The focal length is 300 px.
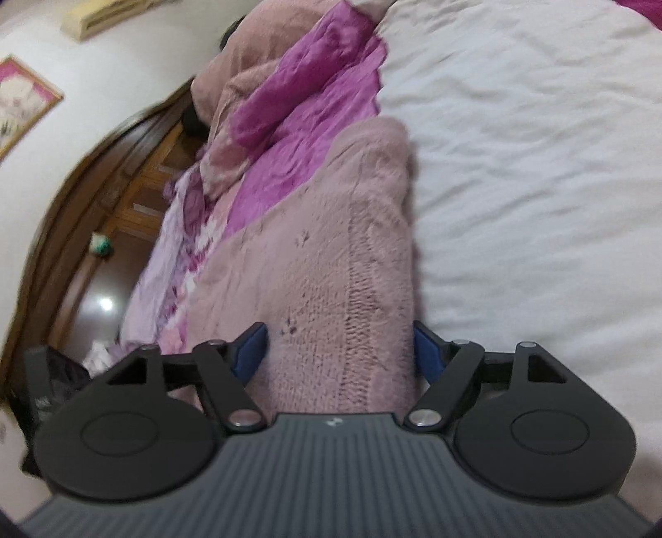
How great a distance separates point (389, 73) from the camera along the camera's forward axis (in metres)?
0.34

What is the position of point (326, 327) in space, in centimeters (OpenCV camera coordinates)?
(-0.4, 2.8, 11.4)

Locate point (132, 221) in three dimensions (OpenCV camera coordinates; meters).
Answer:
(-0.864, -0.137, 1.099)

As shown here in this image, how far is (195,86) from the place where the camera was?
1.12 meters

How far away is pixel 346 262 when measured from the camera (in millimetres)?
129

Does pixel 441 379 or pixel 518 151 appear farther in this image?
pixel 518 151

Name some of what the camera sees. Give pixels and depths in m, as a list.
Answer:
- bunched quilt [297,95]: 0.538 m
- white sheet [537,165]: 0.127 m

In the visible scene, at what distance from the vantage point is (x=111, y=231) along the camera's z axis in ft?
3.40

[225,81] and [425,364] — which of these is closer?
[425,364]

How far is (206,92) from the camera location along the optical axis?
1.06m

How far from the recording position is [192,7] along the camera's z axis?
1859mm

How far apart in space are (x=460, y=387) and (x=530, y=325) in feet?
0.17

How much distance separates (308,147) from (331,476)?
0.45m

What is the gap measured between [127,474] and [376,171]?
0.563 feet

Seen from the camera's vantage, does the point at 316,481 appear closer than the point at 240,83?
Yes

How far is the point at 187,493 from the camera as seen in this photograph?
3.4 centimetres

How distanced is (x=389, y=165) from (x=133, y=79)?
2082 millimetres

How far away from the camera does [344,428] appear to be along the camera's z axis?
5.3cm
